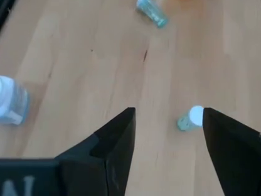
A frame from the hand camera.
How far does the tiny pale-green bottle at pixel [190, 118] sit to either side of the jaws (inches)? Close to 1.6in to the right.
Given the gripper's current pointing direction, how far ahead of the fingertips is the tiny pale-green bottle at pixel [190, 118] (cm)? 13.2cm more.
